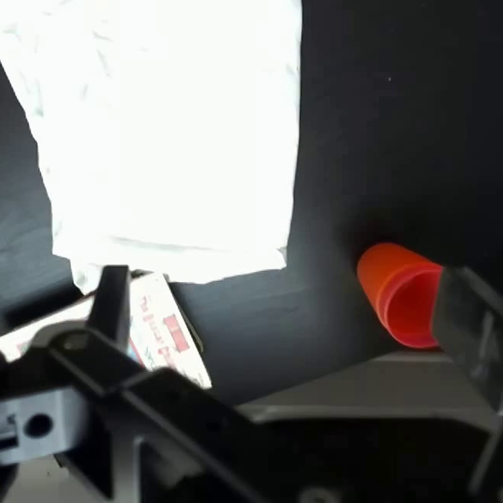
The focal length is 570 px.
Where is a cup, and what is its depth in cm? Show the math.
Pixel: (388, 288)
Endpoints: (394, 339), (401, 246)
Size in the image = √((401 − 394)² + (339 − 246)²) = 93 px
True size ≈ 9.3 cm
Distance from the camera = focal length × true size ÷ size in the image = 570 × 9.3 ÷ 93 = 57.0 cm
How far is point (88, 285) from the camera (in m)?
0.586
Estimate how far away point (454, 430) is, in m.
0.093
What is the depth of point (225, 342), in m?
0.628
